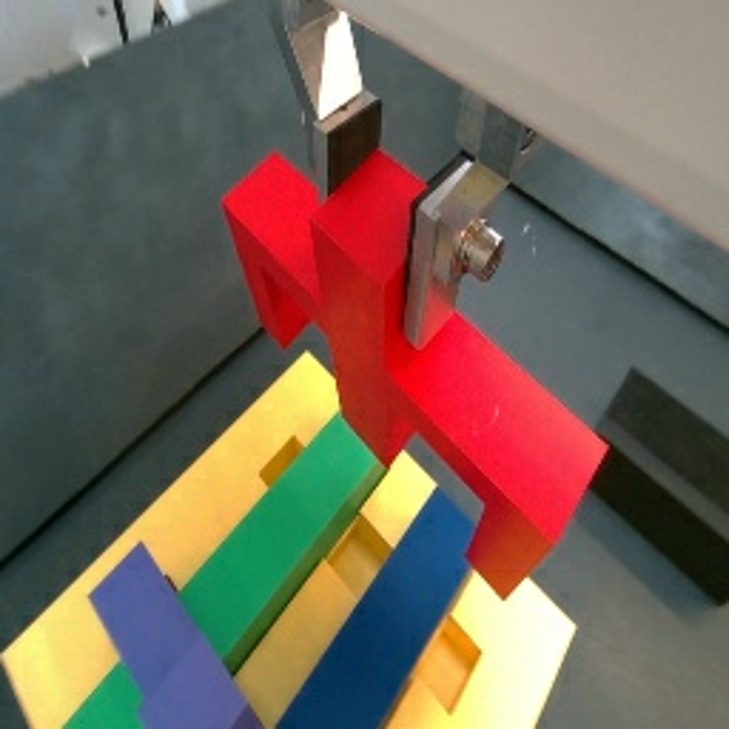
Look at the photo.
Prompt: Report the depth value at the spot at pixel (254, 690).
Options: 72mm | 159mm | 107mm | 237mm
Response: 237mm

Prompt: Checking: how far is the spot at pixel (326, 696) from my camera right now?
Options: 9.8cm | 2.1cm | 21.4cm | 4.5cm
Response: 21.4cm

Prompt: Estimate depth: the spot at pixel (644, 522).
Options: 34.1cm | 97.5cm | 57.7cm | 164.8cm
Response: 34.1cm

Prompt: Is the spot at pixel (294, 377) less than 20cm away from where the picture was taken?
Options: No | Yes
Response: No

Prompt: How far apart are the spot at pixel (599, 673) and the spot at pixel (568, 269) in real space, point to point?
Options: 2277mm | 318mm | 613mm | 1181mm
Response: 318mm

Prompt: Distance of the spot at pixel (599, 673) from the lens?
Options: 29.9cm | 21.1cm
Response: 29.9cm

